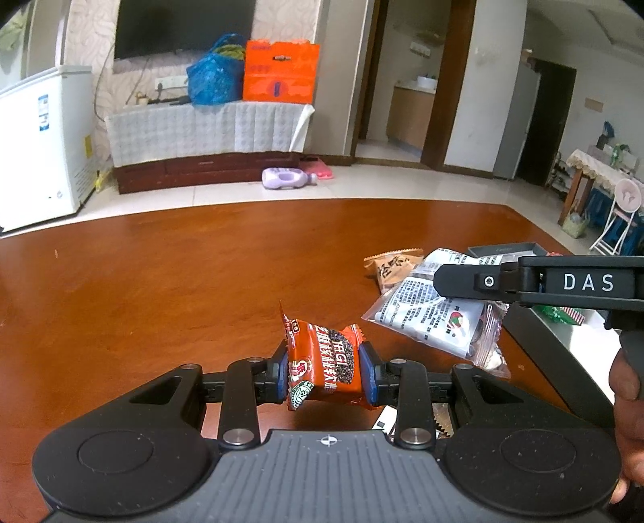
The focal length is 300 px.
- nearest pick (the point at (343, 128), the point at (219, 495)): The point at (219, 495).
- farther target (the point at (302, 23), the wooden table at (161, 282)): The point at (302, 23).
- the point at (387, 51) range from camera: 295 cm.
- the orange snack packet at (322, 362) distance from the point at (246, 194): 161 cm.
